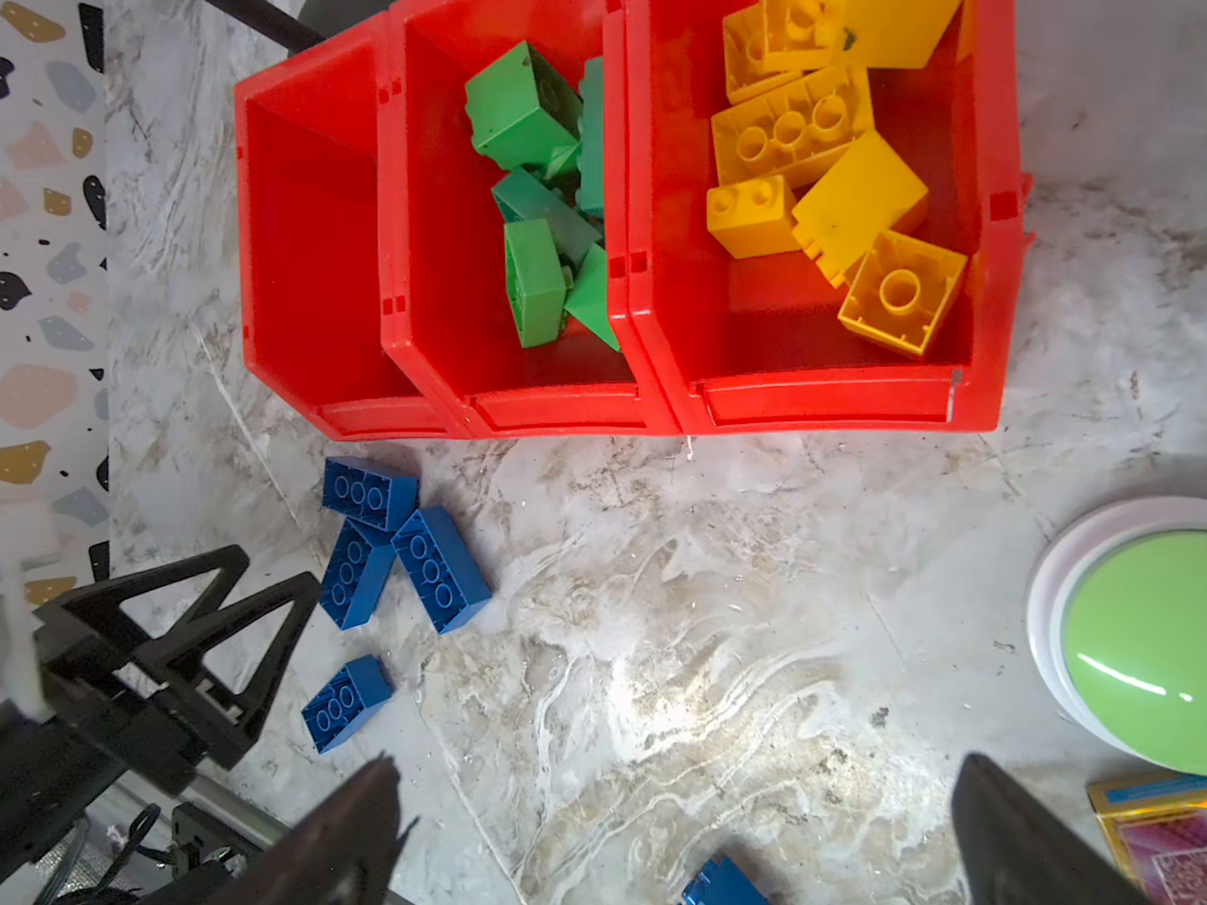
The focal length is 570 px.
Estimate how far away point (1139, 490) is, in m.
0.204
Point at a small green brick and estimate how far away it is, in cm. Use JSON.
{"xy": [535, 276], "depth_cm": 24.3}
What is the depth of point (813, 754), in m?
0.259
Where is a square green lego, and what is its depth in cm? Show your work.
Position in the image: (524, 108)
Opposite edges: (477, 150), (563, 80)
Span in the image = √((563 - 477)² + (150 - 80)²) = 111 px
Physical span ≈ 5.2 cm
Distance from the camera = focal length × physical span / span in the image = 570 × 5.2 / 111 = 26.7 cm
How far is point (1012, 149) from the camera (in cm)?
15.2
